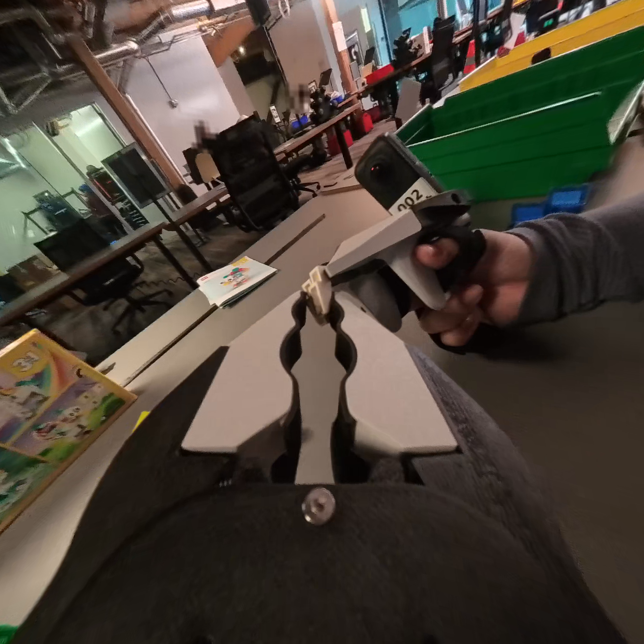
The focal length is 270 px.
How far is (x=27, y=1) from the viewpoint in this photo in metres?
3.026

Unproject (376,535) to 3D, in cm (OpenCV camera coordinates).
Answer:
(0.9, 3.7, 4.7)

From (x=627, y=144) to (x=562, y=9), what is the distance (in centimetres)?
441.2

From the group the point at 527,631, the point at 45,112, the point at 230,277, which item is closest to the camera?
the point at 527,631

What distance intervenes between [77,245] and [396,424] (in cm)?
341.5

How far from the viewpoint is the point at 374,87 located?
3.774 m

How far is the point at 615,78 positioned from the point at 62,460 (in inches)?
34.13

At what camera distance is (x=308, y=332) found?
33.9 cm

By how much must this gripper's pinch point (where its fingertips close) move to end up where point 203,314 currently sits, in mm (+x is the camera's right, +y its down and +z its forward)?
(-225, 1, 360)

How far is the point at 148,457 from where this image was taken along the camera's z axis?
62 mm

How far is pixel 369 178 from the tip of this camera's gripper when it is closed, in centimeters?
15.0

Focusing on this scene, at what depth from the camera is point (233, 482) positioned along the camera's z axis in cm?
6.0

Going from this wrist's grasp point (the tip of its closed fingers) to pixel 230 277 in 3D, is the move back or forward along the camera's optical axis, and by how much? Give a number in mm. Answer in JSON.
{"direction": "forward", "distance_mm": 400}

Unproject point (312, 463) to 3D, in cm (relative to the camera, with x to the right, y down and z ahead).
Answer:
(-0.8, 11.1, 21.3)

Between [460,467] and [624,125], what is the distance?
0.455 m

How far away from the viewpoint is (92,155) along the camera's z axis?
15.407 feet

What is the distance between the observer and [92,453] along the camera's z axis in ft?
1.109

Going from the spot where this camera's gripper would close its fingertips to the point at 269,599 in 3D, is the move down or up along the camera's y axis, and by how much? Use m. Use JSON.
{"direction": "down", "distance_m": 0.056}

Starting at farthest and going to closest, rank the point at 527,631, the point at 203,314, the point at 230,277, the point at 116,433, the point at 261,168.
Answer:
the point at 261,168
the point at 230,277
the point at 203,314
the point at 116,433
the point at 527,631

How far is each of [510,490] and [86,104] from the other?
21.875ft

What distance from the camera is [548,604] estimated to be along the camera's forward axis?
4.0 cm

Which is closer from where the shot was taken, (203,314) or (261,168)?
(203,314)

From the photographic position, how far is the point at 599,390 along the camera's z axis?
170 mm

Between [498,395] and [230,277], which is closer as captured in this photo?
[498,395]

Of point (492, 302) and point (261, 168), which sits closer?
point (492, 302)

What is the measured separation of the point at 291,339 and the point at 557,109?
0.377 m

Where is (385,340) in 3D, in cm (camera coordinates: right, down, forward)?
(2.3, 0.7, 9.8)
